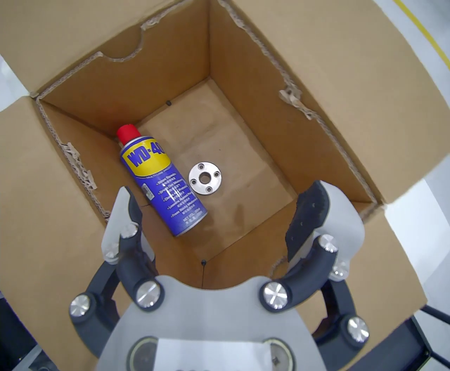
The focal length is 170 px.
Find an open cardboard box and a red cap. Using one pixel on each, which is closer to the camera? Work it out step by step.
Open cardboard box: at (316, 88), depth ≈ 15.9 cm
Red cap: at (128, 134), depth ≈ 26.5 cm
Comparison: 15.9 < 26.5
Closer to the camera: open cardboard box
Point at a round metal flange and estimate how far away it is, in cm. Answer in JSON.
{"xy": [205, 178], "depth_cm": 30.3}
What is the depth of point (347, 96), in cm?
15.6
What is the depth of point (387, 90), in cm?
15.0
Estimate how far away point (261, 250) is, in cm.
23.2
